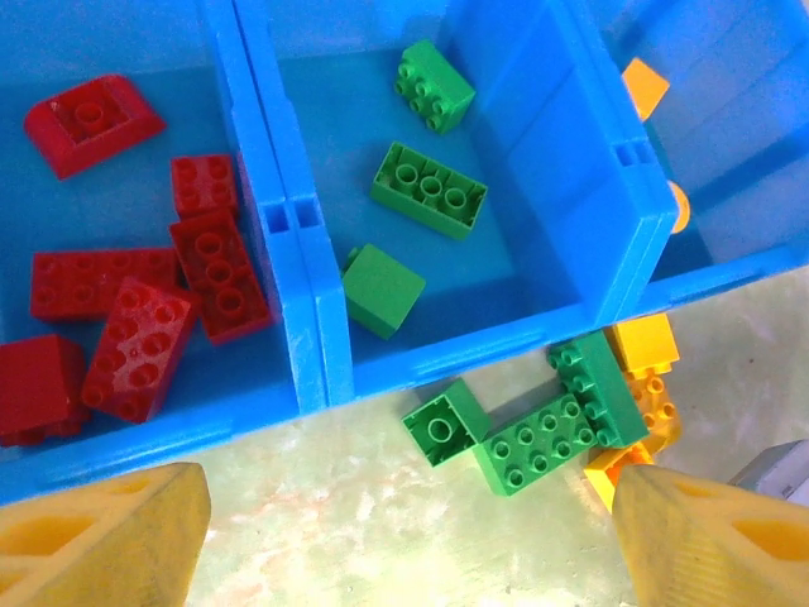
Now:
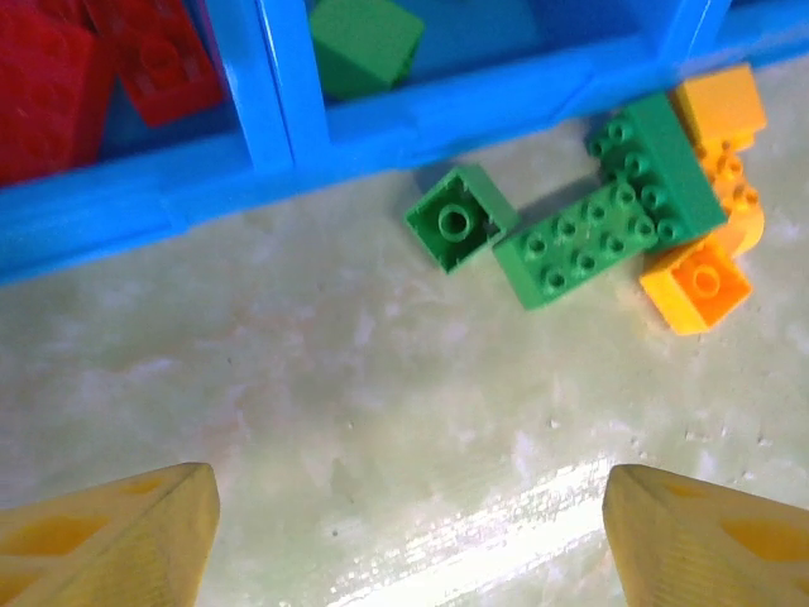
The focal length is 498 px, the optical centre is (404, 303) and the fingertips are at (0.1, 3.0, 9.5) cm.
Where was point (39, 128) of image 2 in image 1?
[142, 364]
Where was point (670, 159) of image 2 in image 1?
[605, 383]
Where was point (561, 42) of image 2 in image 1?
[528, 288]
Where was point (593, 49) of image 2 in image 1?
[546, 316]
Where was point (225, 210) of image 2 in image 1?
[270, 423]
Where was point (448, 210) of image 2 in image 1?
[436, 421]
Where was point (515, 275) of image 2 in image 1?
[485, 468]
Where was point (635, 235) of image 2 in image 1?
[579, 441]
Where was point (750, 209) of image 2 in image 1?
[669, 418]
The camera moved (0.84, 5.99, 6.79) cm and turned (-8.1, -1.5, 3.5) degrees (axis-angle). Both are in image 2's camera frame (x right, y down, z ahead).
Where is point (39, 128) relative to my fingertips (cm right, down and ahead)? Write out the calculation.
Match in image 1: (142, 364)
Lens distortion: small
With the camera's turn undone = (142, 364) rotated by (8.1, 1.5, -3.5) degrees = (163, 308)
Parallax in y = 308 − 128 = 180 px
Pixels from centre = 308 − 303 = 5 px
Depth = (focal length × move down − pixels from centre × move ahead) ÷ parallax = (498 × 5.99 − 5 × 6.79) ÷ 180 = (2983.02 − 33.95) ÷ 180 = 2949.07 ÷ 180 = 16.4 cm
Right of the camera ≈ -12.2 cm
Down from the camera ≈ -5.8 cm
From the fingertips = (right, down, depth) − fingertips = (-12.2, -5.8, 16.4) − (0.1, 3.0, 9.5) = (-12.3, -8.8, 6.9) cm
Is that point where the fingertips would close? no
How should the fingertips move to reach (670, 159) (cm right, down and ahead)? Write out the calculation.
Match in image 1: (605, 383)
Lens distortion: small
With the camera's turn undone = (605, 383) rotated by (8.1, 1.5, -3.5) degrees = (620, 300)
Parallax in y = 300 − 159 = 141 px
Pixels from centre = 300 − 303 = -3 px
Depth = (focal length × move down − pixels from centre × move ahead) ÷ parallax = (498 × 5.99 − (-3) × 6.79) ÷ 141 = (2983.02 − (-20.37)) ÷ 141 = 3003.39 ÷ 141 = 21.3 cm
Right of the camera = (x − centre x) × depth ÷ focal length = (670 − 404) × 21.3 ÷ 498 = 11.4 cm
Down from the camera = (y − centre y) × depth ÷ focal length = (159 − 303) × 21.3 ÷ 498 = -6.2 cm
From the fingertips = (right, down, depth) − fingertips = (11.4, -6.2, 21.3) − (0.1, 3.0, 9.5) = (11.3, -9.2, 11.8) cm
Is that point where the fingertips would close? no
